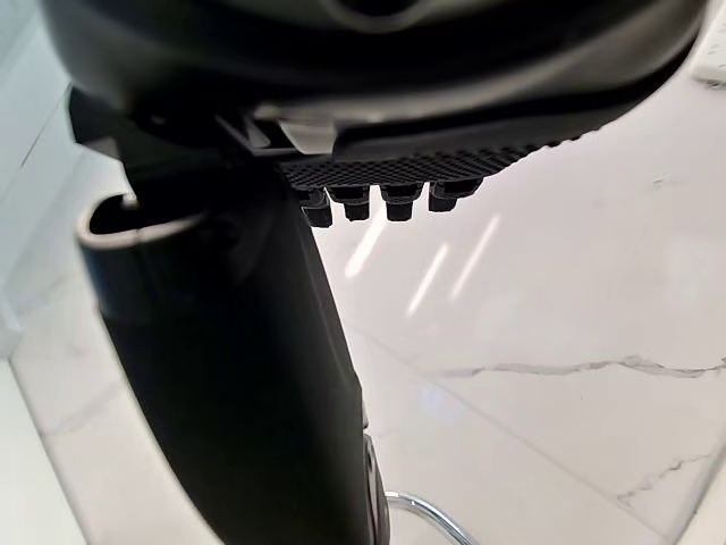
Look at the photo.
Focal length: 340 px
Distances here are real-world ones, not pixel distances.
How far is point column 548, row 349 away from point column 449, row 170? Round it.
Looks like 0.49 meters.
Tell me which of point column 297, row 300 and point column 548, row 349 is more distant from the lens.
I'd go with point column 548, row 349.
Along the viewing direction, how far away is point column 449, row 170? Round it.
Roughly 0.07 meters from the viewpoint.
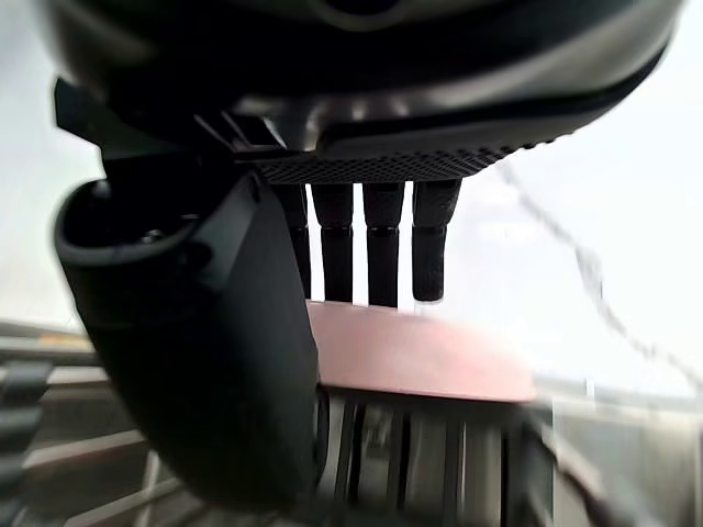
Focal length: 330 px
How far is point column 437, row 264 away from point column 431, row 396? Round it.
Looks like 0.05 meters.
Tell me which of point column 431, row 396 and point column 670, row 222 is more distant from the lens.
I'd go with point column 670, row 222.
Along the viewing direction, how far away is point column 661, row 131? Round it.
Roughly 0.34 meters from the viewpoint.
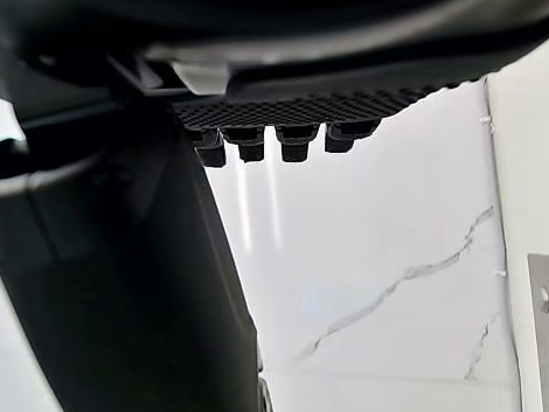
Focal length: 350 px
How far is point column 466, row 327 away from point column 174, row 62? Round it.
Looks like 0.58 meters.
Tell me which of point column 174, row 62 and point column 223, row 110 is more distant from the lens.
I'd go with point column 223, row 110.
Along the viewing direction, how far away is point column 466, row 327? Round it.
Roughly 0.51 meters from the viewpoint.
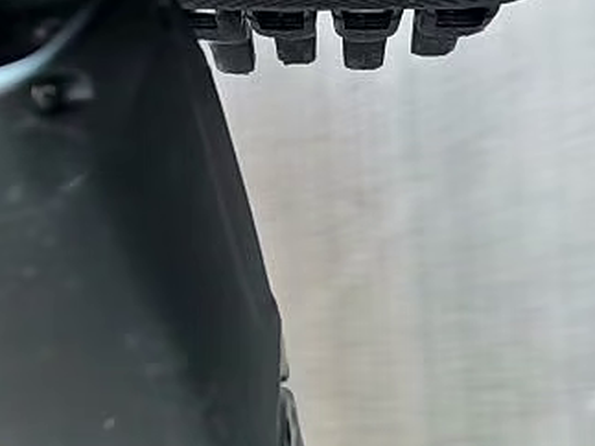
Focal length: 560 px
How far is point column 575, row 43 away from point column 264, row 389? Round it.
Looks like 0.63 meters.
Tell me which of point column 205, row 87 and point column 349, row 373 is more distant from the lens.
I'd go with point column 349, row 373.
Along the viewing direction, how far away is point column 542, row 242? Round it.
Roughly 0.63 meters from the viewpoint.
